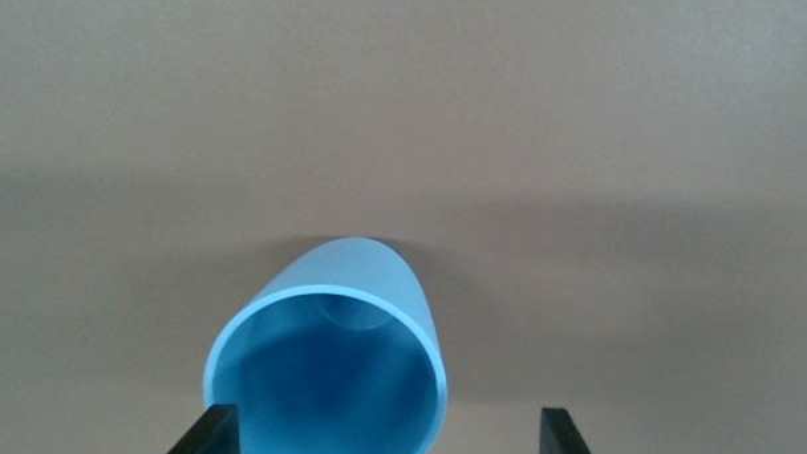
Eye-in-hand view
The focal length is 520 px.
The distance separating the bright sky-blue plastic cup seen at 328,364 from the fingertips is 8.4 cm.
